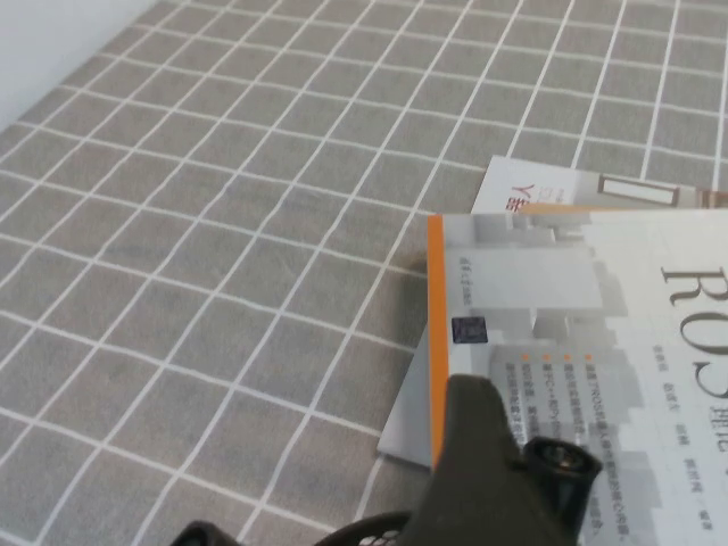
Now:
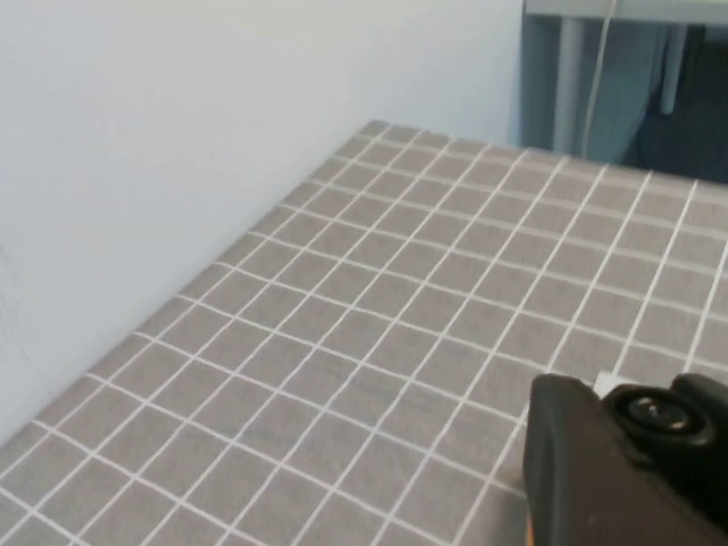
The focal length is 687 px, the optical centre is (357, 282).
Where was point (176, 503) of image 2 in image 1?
[32, 327]
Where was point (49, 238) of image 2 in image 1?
out of view
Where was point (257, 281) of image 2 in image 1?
[109, 101]
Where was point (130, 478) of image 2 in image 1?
out of view
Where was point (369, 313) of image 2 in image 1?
[242, 124]
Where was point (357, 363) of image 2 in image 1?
[232, 173]
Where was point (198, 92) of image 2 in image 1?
out of view
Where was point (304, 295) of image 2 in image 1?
[165, 111]
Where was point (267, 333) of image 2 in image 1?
[126, 152]
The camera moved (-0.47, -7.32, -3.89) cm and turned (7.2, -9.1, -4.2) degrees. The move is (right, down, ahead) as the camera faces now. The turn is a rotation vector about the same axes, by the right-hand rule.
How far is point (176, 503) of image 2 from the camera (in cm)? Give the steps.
Same point in image 1: (32, 327)
Lens distortion: small
Without the rotation = (32, 327) rotated by (-7.2, 9.1, 4.2) degrees = (148, 391)
Disparity in y = 391 - 503 = -112 px
Pixels from centre = 391 - 282 = 109 px
Depth = (focal length · move down - pixels from centre · move ahead) / disparity = (687 · (-7.32) - 109 · (-3.89)) / (-112) = (-5028.84 - (-424.01)) / (-112) = -4604.83 / (-112) = 41.1 cm
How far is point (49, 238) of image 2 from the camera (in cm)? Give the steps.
Same point in image 1: out of view, so can't triangulate
Estimated depth ≈ 45.8 cm
